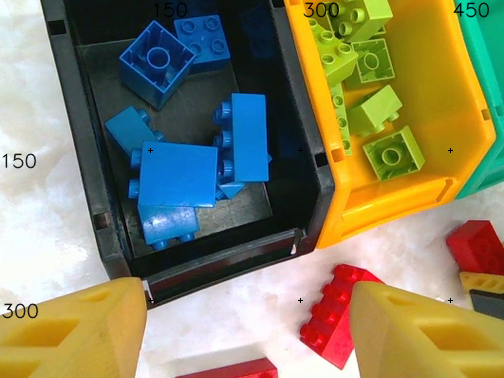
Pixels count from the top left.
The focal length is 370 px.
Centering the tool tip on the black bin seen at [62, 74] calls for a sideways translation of 8.3 cm left.
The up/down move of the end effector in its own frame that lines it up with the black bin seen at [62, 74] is 3.5 cm up.
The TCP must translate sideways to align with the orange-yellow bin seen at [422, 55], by 12.3 cm right.
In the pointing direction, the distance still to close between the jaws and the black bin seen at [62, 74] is 9.6 cm.
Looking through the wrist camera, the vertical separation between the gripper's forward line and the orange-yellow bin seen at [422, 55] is 2.5 cm up.
